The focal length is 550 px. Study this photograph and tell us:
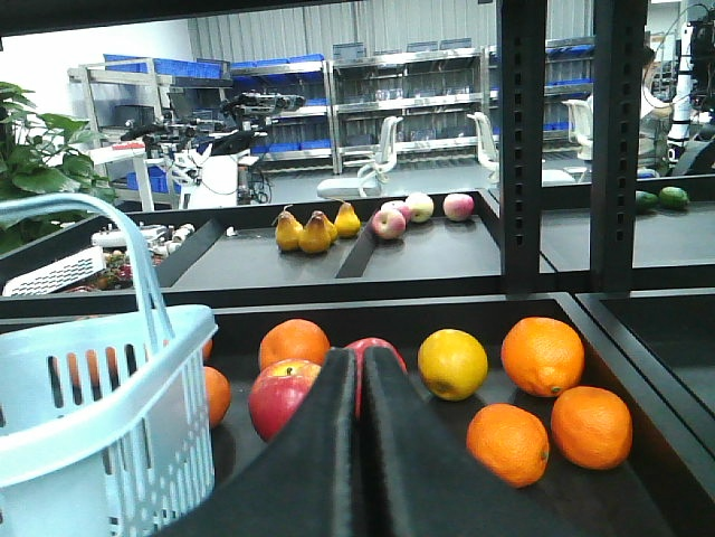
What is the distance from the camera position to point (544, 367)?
2.046ft

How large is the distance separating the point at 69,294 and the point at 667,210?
4.538 ft

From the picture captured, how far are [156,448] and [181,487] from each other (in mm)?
69

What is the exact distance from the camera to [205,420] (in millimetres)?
466

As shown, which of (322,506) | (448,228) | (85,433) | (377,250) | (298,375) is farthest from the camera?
(448,228)

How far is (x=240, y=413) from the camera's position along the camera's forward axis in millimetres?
682

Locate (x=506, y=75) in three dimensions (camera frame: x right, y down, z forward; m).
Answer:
(0.194, -0.229, 0.722)

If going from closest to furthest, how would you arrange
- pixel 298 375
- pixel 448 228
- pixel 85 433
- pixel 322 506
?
pixel 322 506 → pixel 85 433 → pixel 298 375 → pixel 448 228

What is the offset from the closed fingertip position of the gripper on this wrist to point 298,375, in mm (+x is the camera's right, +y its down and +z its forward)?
(-62, 102, 466)

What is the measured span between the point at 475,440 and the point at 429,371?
0.460 feet

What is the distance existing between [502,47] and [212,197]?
288.1 centimetres

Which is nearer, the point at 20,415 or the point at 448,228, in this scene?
the point at 20,415

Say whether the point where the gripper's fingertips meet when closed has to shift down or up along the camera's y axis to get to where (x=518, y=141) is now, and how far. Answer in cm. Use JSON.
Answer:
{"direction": "up", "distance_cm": 17.8}

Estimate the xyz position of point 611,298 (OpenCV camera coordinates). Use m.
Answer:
(0.350, 0.064, 0.765)

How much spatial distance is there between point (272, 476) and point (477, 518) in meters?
0.026

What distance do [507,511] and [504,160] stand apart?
0.734m

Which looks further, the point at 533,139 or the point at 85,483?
the point at 533,139

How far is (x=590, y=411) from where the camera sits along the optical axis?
51.7 centimetres

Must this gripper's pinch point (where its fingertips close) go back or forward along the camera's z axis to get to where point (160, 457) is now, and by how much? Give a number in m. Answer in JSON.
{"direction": "forward", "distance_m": 0.245}

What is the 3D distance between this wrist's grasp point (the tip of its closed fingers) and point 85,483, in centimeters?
24.9

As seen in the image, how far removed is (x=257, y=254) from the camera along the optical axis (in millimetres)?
1357

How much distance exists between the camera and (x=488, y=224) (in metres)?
1.381

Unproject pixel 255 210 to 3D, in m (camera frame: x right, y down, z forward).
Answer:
(-0.295, -0.117, 1.598)

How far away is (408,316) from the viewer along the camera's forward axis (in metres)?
0.802

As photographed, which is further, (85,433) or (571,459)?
(571,459)

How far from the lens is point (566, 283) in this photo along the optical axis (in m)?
0.866

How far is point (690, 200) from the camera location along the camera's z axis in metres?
1.499
